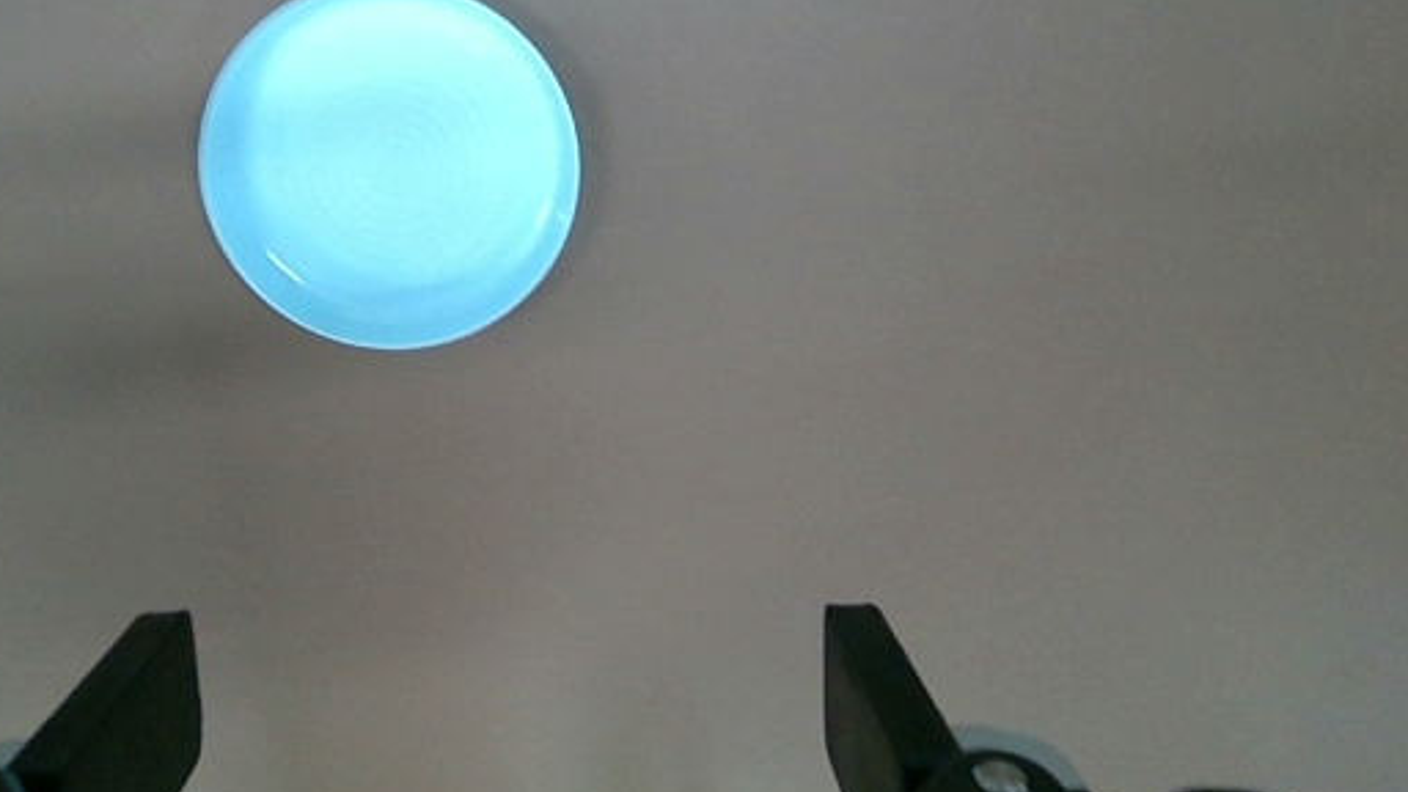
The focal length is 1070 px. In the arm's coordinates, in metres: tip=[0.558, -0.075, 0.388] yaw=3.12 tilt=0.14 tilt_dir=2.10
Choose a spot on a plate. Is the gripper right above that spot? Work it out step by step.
Plate: at (389, 160)
Where the gripper would land: (495, 180)
Error right in the image ≈ -0.053 m
Error up in the image ≈ 0.011 m
Image right, in the arm's axes = (cos(yaw), sin(yaw)) = (cos(3.12), sin(3.12)) = (-1.000, 0.022)
Image up, in the arm's axes = (-sin(yaw), cos(yaw)) = (-0.022, -1.000)
Move = error right × image right + error up × image up = -0.053 × (-1.000, 0.022) + 0.011 × (-0.022, -1.000) = (0.053, -0.012) m
Target = tip + move = (0.558, -0.075) + (0.053, -0.012) = (0.611, -0.087) m
Length of the move = √(0.053² + (-0.012)²) = 0.054 m
Lined up (within 0.02 m)? 0.054 ≥ 0.02, so no
